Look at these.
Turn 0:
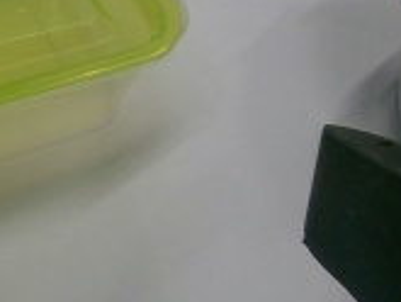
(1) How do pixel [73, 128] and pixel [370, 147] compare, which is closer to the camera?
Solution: Pixel [370, 147].
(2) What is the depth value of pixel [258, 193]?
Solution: Approximately 0.211 meters.
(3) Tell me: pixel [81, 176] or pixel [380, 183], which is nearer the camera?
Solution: Pixel [380, 183].
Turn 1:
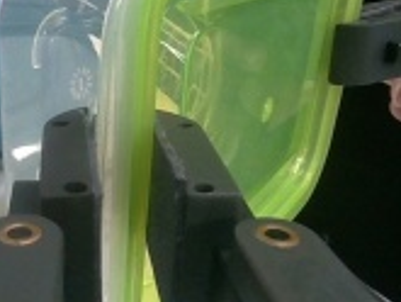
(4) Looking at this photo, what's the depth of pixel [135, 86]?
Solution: Approximately 0.098 meters.
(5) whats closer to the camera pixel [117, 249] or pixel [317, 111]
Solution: Pixel [117, 249].
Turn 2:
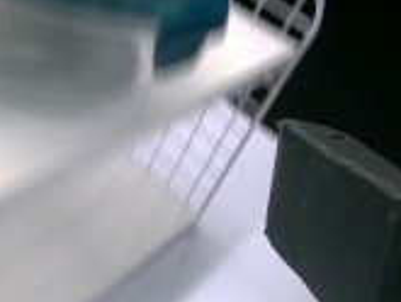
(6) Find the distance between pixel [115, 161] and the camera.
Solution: Approximately 0.520 meters.
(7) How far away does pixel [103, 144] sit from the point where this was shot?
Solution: Approximately 0.243 meters.
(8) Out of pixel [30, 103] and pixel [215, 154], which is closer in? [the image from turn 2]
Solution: Pixel [30, 103].
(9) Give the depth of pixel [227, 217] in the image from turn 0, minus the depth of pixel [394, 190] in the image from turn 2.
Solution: 0.116 meters.
